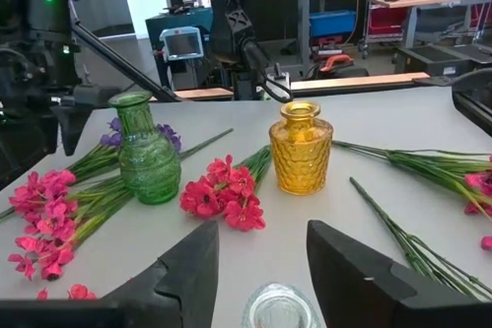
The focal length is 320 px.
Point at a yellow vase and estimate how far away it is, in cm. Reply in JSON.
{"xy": [302, 133], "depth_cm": 35.3}
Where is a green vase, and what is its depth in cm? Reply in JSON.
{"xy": [148, 156], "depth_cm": 37.3}
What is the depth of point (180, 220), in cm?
37.5
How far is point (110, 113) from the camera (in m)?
0.680
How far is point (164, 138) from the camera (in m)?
0.388
